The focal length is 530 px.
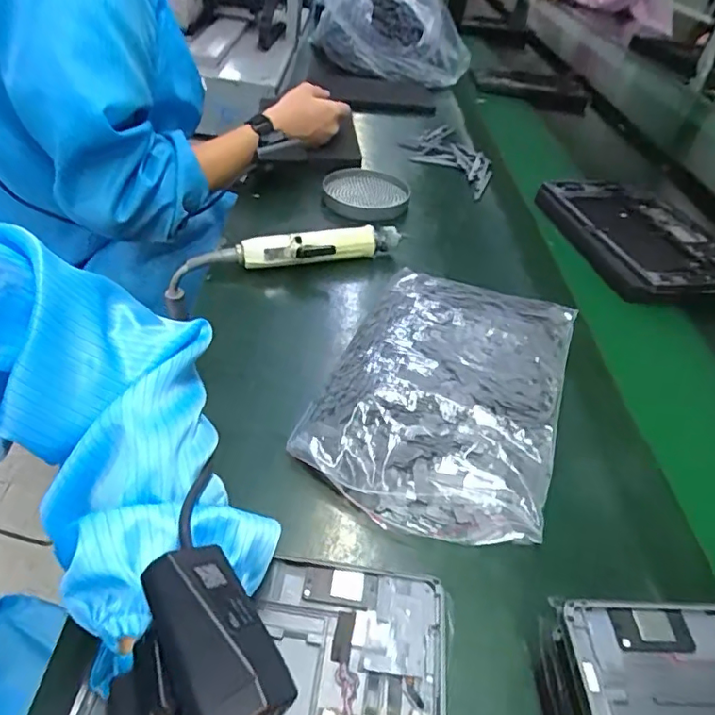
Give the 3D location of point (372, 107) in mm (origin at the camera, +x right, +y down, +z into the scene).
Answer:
(29, -484, 1016)

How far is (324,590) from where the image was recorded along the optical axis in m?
0.30

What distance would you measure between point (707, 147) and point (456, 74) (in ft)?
2.24

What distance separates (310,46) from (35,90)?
886 mm

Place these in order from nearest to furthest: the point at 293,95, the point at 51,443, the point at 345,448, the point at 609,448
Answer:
1. the point at 51,443
2. the point at 345,448
3. the point at 609,448
4. the point at 293,95

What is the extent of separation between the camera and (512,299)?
524 millimetres

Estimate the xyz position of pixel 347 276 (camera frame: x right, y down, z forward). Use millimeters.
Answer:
(-11, -91, 596)

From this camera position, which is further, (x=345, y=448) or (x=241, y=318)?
(x=241, y=318)

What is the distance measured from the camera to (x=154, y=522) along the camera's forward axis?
0.24 metres

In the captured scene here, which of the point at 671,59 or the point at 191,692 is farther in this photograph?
the point at 671,59

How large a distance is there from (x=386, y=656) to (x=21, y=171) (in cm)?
65.9

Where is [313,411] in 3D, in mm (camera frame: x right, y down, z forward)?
(-34, 42, 416)

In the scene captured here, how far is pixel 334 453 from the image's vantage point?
14.68 inches

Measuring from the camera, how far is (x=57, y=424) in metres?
0.25

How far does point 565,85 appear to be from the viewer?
1.24m

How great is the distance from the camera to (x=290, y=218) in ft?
2.39

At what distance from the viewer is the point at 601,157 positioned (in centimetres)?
103.4

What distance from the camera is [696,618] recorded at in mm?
273

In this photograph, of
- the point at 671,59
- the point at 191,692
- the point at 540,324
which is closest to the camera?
the point at 191,692

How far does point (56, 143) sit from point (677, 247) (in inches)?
29.22

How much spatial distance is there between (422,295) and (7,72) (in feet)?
1.54

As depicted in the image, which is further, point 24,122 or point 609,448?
point 24,122

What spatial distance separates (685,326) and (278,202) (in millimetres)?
533
